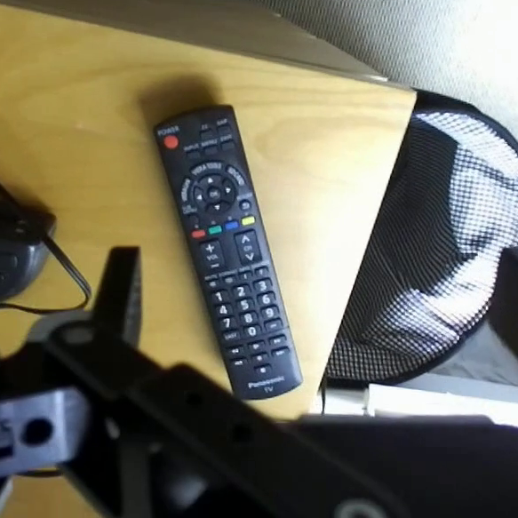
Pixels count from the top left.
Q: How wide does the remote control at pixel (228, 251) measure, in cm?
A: Around 4.9 cm across.
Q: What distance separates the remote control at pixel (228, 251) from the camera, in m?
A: The depth is 0.414 m.
